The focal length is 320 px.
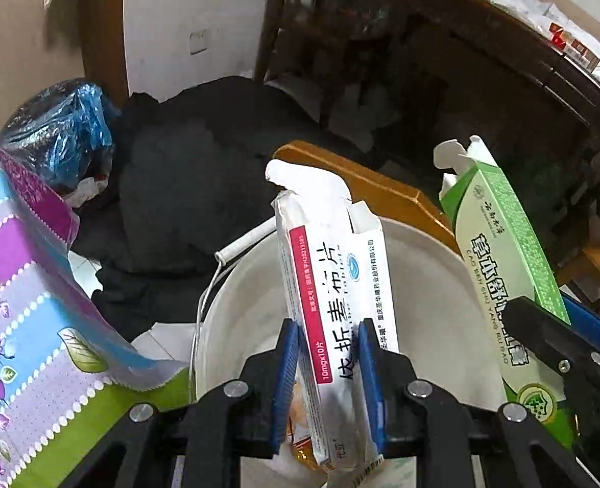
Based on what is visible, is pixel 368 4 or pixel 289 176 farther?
pixel 368 4

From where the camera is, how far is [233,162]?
2.500 feet

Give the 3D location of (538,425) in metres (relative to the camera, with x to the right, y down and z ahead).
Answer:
(0.057, 0.044, 0.049)

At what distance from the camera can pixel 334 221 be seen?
13.0 cm

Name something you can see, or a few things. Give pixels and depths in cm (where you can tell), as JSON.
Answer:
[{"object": "white medicine box", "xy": [334, 306], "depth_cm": 11.5}, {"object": "green box", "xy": [505, 276], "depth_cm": 12.4}, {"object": "blue bag", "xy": [66, 133]}, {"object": "white bucket", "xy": [434, 276], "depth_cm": 27.6}]

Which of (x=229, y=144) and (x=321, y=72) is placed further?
(x=321, y=72)

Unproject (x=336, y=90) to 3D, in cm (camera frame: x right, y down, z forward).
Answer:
(13.5, -61.0, 113.5)

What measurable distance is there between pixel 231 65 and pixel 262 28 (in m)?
0.222

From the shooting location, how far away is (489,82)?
0.498 meters

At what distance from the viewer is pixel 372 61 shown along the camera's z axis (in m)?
1.286

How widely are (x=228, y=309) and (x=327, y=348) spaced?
0.345ft

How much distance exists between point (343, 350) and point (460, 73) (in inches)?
26.35

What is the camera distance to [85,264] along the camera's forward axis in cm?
73.5

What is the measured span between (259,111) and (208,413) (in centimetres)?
106.1

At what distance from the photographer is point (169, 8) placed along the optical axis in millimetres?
746

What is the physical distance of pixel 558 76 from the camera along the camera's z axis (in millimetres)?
307

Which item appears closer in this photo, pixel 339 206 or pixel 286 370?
pixel 286 370

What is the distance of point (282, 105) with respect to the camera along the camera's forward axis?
1.068 metres
